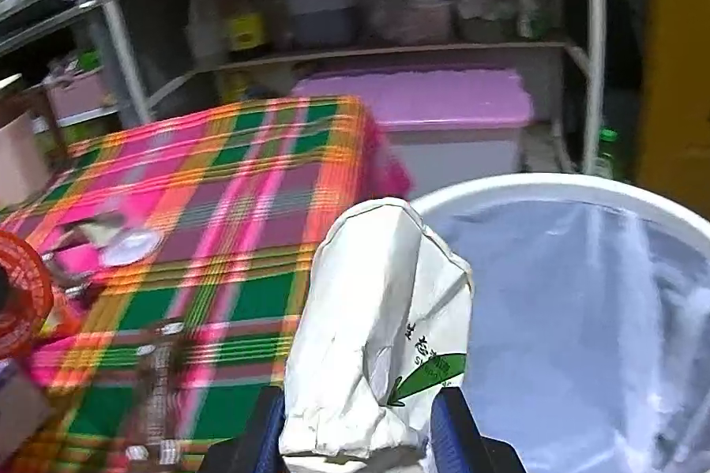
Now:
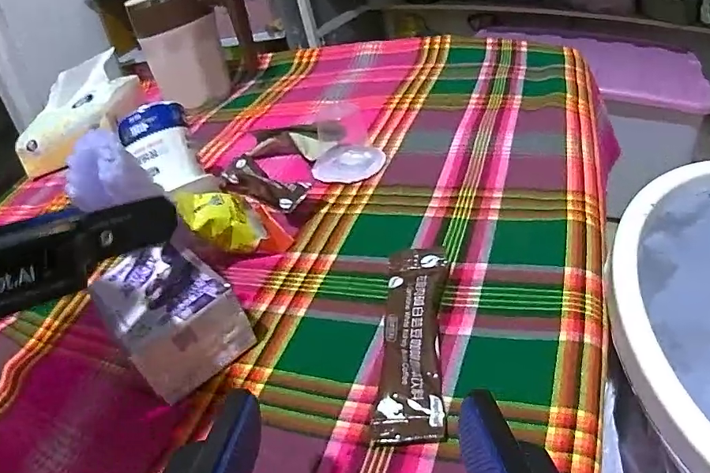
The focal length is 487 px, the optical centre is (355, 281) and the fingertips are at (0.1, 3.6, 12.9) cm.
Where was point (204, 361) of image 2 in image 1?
[11, 432]
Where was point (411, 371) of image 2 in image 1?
[152, 422]
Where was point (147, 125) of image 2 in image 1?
out of view
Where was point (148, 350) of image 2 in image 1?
out of view
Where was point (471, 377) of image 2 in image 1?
[202, 421]
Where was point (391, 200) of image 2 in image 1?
[159, 276]
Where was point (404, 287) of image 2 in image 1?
[154, 353]
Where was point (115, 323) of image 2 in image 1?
out of view
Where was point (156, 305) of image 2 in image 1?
out of view
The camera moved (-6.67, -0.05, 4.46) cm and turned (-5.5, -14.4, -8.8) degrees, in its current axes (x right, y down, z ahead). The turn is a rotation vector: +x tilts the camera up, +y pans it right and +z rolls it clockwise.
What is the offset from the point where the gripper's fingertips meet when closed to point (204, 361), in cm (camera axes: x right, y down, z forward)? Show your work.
In image 1: (11, 432)
Lens distortion: too large to triangulate
Depth ≈ 19.8 cm
Right of the camera ≈ -6.4 cm
Down from the camera ≈ 3.4 cm
From the fingertips = (right, down, depth) - fingertips = (-6.4, 3.4, 19.8) - (0.1, 3.6, 12.9) = (-6.5, -0.2, 6.9) cm
Is that point where the fingertips would close? no
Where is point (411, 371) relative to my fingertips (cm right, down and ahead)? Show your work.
In image 1: (152, 422)
Lens distortion: too large to triangulate
Depth ≈ 18.1 cm
Right of the camera = (x - centre x) * depth / focal length = (411 - 355) * 18.1 / 487 = 2.1 cm
Down from the camera = (y - centre y) * depth / focal length = (371 - 281) * 18.1 / 487 = 3.3 cm
From the fingertips = (right, down, depth) - fingertips = (2.1, 3.3, 18.1) - (0.1, 3.6, 12.9) = (2.0, -0.3, 5.2) cm
Is that point where the fingertips would close? no
